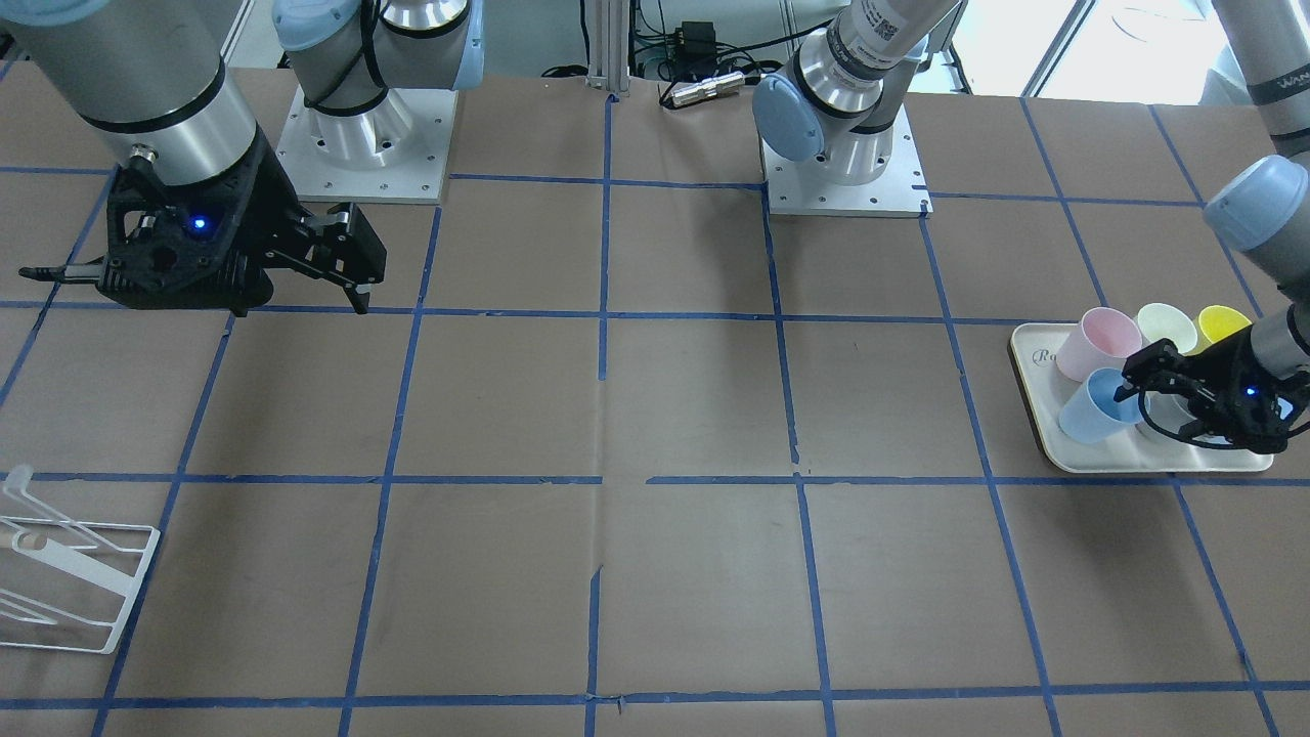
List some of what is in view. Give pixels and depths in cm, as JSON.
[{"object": "white wire cup rack", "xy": [117, 556], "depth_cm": 77.7}]
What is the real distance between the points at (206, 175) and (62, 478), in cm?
65.7
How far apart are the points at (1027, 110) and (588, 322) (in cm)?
85.9
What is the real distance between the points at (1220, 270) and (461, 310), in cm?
111.0
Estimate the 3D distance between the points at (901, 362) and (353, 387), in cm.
71.2
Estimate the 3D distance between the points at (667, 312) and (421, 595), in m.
0.471
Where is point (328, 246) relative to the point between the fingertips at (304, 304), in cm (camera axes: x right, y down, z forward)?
5.1, -3.3, -7.0
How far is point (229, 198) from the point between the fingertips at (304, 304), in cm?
17.4
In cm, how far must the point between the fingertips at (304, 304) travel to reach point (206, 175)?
17.6
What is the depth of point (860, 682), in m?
0.753
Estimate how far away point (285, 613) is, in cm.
76.4
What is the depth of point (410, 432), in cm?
87.1
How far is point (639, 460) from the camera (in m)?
0.870
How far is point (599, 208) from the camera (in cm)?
106.1
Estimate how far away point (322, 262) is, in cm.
50.1
